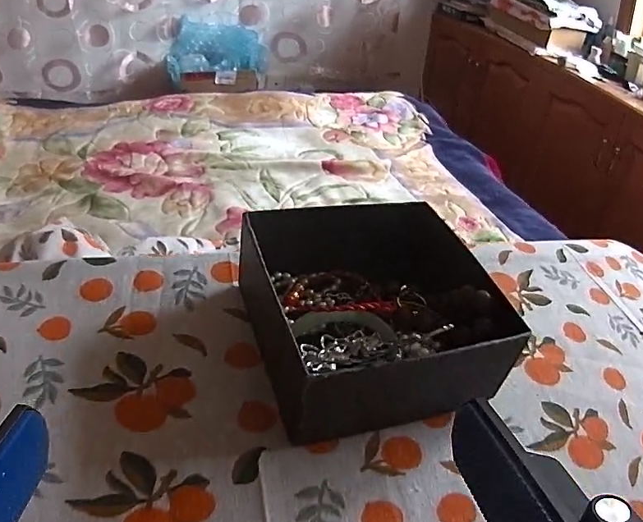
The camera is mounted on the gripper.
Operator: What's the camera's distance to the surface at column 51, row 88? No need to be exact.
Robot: 1740 millimeters.
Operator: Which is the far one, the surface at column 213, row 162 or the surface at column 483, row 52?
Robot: The surface at column 483, row 52.
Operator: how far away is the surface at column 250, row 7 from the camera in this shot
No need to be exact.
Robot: 1858 millimeters.
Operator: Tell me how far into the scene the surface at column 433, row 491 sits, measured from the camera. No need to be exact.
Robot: 229 millimeters.
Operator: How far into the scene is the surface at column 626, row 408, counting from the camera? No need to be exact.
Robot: 288 millimeters.
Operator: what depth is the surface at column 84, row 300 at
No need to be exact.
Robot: 293 millimeters.
